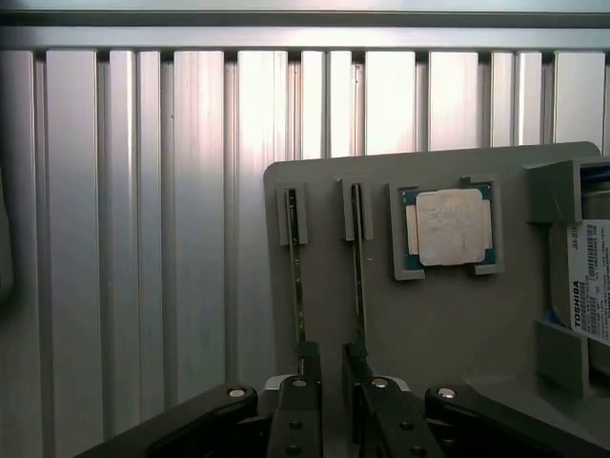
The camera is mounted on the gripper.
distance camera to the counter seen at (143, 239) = 24 cm.
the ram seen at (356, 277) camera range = 22 cm.
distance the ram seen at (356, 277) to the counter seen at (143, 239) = 13 cm.
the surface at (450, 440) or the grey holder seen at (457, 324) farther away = The grey holder seen at (457, 324).
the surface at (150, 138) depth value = 23 cm.
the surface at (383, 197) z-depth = 23 cm.
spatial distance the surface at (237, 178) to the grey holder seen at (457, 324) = 16 cm.
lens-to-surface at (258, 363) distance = 24 cm.
